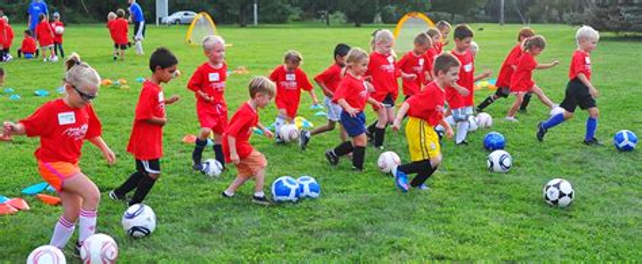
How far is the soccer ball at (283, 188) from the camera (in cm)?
668.8
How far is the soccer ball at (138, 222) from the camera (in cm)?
560.9
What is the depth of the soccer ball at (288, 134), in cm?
957.0
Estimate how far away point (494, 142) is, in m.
9.281
